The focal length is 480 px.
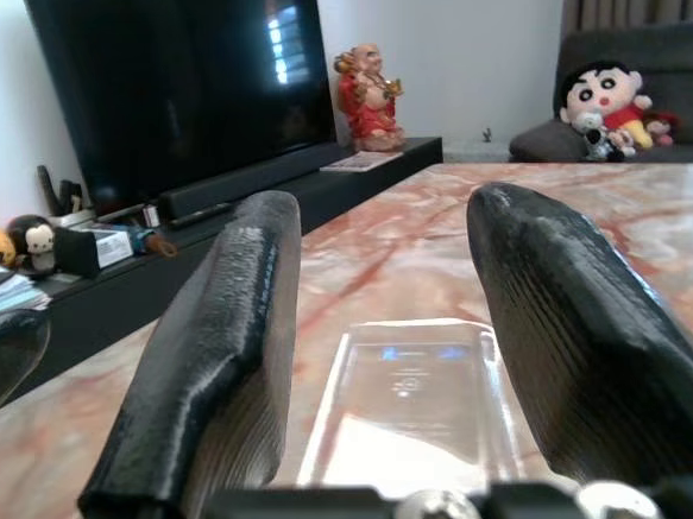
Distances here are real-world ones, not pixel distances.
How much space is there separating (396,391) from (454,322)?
91mm

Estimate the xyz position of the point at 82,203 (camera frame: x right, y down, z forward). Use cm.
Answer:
(-58.2, -12.3, 103.9)

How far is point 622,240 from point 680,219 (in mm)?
87

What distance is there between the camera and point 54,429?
29.8 cm

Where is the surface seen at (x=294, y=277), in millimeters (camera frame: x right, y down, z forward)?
(-8, 3, 76)

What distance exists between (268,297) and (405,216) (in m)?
0.580

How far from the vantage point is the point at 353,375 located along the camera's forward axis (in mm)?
301

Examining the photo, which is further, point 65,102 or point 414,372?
point 65,102

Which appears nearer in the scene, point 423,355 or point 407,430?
point 407,430

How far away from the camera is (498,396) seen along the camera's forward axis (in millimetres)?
264

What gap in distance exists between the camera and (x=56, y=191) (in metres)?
1.022

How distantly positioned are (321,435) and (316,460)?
18mm

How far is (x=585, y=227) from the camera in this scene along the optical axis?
0.235ft

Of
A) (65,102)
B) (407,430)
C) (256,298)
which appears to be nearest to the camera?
(256,298)

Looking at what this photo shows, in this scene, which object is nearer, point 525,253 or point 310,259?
point 525,253

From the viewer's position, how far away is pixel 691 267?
389mm

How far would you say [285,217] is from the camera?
81 mm

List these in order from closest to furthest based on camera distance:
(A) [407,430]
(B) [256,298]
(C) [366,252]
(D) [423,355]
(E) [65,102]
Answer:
(B) [256,298] < (A) [407,430] < (D) [423,355] < (C) [366,252] < (E) [65,102]

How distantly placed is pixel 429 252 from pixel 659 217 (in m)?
0.247

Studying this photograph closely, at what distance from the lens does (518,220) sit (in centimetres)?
7.7

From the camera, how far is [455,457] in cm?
22.7

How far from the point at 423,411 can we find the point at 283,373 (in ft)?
0.690

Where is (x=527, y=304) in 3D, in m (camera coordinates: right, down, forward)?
(0.027, 0.007, 0.071)
